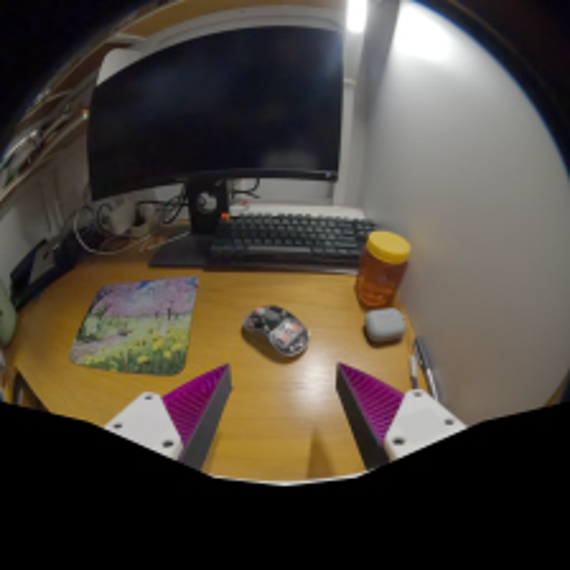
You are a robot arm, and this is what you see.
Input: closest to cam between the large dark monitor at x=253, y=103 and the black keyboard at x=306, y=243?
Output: The large dark monitor is closest.
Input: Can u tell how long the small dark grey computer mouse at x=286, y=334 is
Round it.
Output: Maybe 9 cm.
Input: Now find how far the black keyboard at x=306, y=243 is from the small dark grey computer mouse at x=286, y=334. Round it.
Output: Around 21 cm, point to point.
